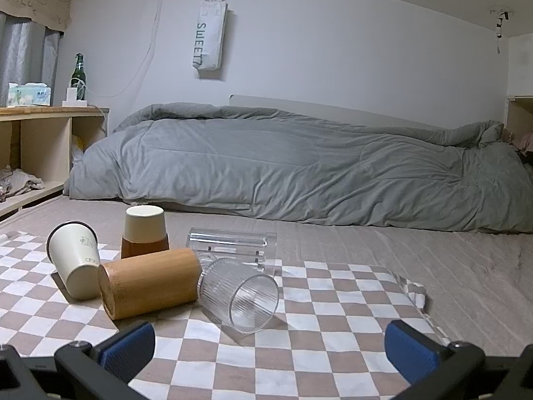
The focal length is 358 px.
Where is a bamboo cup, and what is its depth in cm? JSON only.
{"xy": [148, 284], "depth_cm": 38.9}
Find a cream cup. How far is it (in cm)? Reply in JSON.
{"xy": [74, 260], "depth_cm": 40.6}
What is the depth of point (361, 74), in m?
1.42
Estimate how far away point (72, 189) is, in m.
1.06
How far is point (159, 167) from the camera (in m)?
1.11
